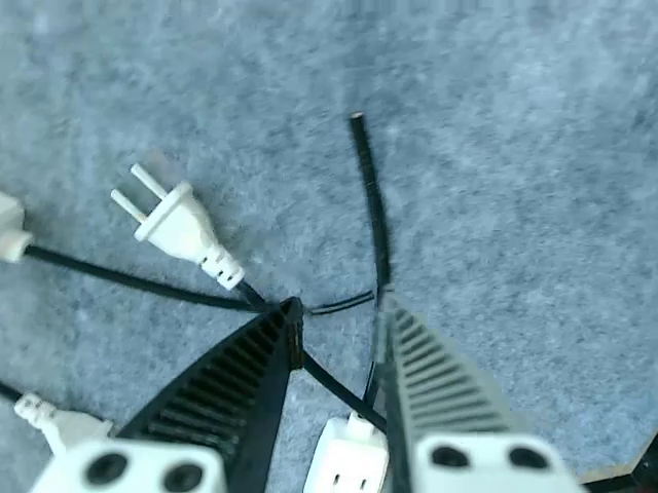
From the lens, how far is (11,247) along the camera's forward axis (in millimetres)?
163

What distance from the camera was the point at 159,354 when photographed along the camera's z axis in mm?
199

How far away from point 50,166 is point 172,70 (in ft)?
0.192

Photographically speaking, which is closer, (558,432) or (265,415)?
(265,415)

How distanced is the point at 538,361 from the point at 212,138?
6.01 inches

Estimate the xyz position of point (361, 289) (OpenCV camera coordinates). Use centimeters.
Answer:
(1.2, 1.6, 18.0)

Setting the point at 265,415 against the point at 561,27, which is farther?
the point at 561,27

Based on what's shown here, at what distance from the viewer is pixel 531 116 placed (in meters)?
0.150

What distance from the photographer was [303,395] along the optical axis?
203mm

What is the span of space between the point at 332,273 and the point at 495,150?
73 millimetres

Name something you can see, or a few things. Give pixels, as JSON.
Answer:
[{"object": "cable", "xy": [369, 194]}]

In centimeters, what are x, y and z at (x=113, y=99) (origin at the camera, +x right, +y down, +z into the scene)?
(-7.2, -5.0, 15.6)

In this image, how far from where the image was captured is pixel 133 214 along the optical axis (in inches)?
6.68

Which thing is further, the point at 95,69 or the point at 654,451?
the point at 654,451

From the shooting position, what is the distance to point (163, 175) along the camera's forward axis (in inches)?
6.53

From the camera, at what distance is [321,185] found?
6.46 inches

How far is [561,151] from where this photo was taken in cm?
15.4

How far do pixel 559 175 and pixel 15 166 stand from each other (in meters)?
0.191
